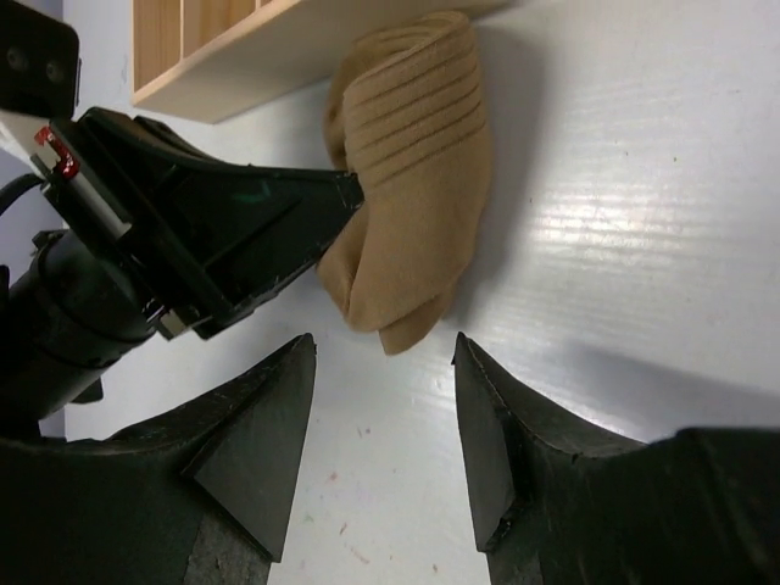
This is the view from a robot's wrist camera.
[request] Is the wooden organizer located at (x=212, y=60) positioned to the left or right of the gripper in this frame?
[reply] I'd say left.
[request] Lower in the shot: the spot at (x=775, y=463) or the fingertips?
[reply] In the shot, the spot at (x=775, y=463) appears lower than the fingertips.
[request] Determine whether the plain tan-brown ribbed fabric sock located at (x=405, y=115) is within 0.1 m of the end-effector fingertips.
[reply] yes
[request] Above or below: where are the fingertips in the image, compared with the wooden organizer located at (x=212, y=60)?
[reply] The fingertips appear below the wooden organizer located at (x=212, y=60) in the image.
